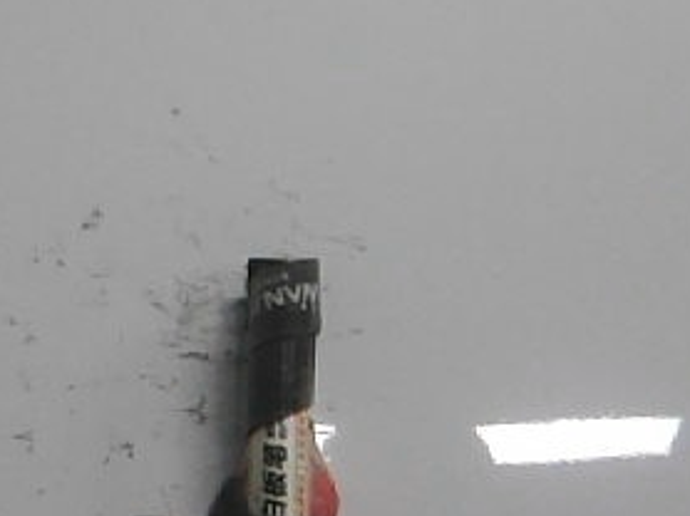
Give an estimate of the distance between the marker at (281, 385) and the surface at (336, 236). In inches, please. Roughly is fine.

2 inches or so.

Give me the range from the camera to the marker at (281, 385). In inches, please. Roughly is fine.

Maybe 13 inches.

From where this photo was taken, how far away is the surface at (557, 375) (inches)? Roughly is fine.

Around 14 inches.

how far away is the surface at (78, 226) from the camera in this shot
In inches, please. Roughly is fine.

About 14 inches from the camera.

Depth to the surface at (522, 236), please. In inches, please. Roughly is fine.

15 inches or so.

